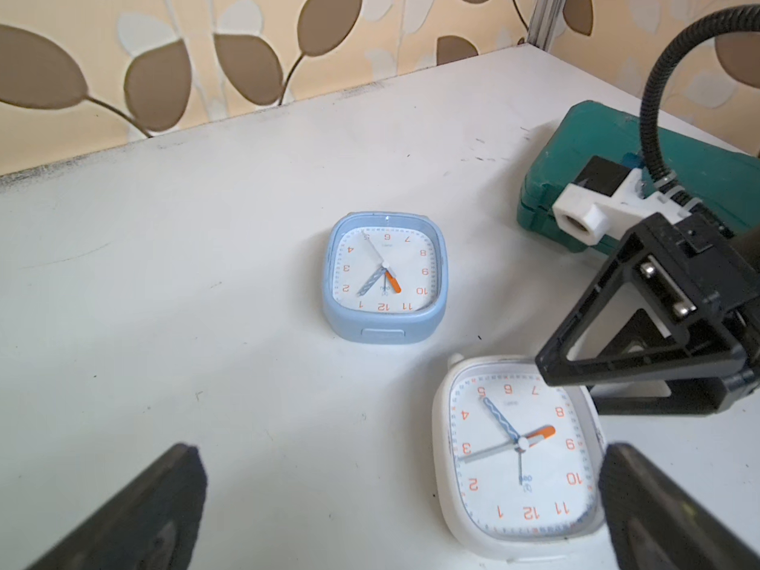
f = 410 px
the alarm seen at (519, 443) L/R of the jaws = right
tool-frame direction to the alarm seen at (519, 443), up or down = down
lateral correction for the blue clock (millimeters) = 12 left
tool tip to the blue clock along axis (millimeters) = 193
